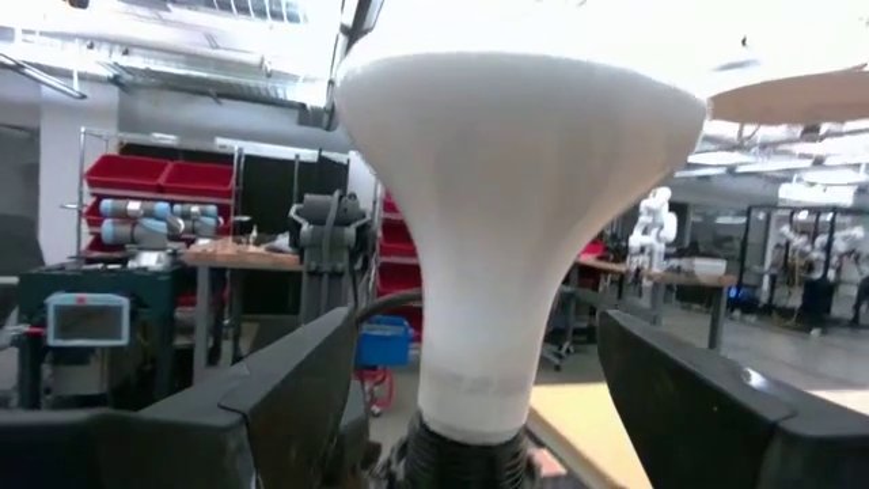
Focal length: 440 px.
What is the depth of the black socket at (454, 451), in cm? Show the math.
Actual size ≈ 3.3 cm
Opposite edges: (405, 451), (526, 451)
Size in the image = 526 - 405 = 121 px
Depth = focal length * actual size / size in the image = 440 * 3.3 / 121 = 12.0 cm
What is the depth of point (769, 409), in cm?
5.9
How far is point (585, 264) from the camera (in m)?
3.508
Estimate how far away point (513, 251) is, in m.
0.101
